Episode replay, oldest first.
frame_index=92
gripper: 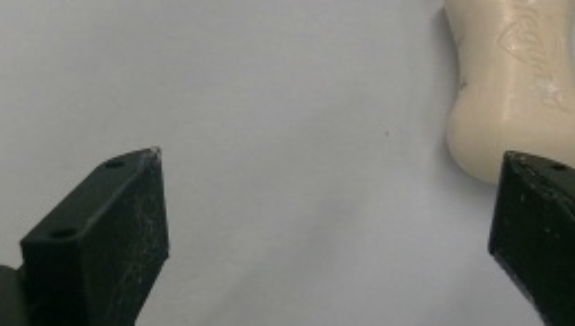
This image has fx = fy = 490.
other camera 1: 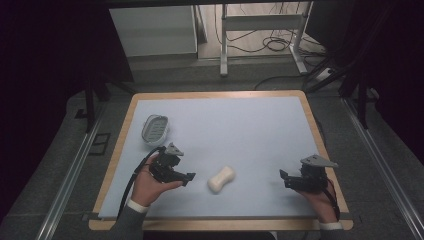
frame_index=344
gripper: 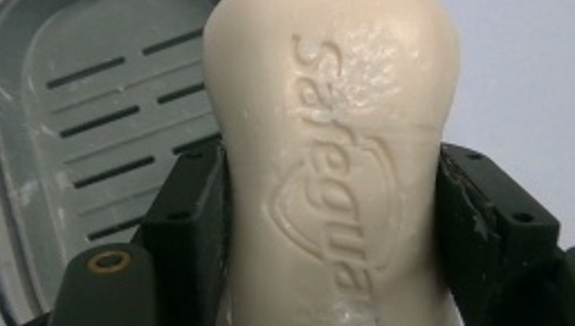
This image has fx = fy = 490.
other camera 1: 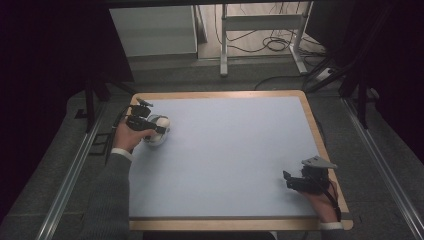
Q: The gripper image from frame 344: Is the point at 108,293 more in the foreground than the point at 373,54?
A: Yes.
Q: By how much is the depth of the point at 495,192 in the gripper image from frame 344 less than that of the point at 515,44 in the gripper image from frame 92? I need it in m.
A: 0.088 m.
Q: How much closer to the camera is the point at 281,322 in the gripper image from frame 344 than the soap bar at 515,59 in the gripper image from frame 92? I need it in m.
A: 0.081 m.
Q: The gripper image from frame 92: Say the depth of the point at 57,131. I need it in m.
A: 0.184 m.
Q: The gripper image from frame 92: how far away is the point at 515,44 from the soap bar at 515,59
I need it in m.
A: 0.007 m.
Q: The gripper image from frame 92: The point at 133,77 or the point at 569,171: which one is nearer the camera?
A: The point at 569,171.
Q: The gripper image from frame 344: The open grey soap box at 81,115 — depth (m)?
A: 0.147 m.
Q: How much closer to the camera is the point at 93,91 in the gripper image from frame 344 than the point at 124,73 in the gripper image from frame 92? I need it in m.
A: 0.046 m.
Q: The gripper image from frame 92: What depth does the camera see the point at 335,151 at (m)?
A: 0.188 m.
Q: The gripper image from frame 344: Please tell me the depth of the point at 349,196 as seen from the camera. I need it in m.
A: 0.092 m.
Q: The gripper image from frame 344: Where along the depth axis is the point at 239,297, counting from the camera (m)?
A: 0.094 m.
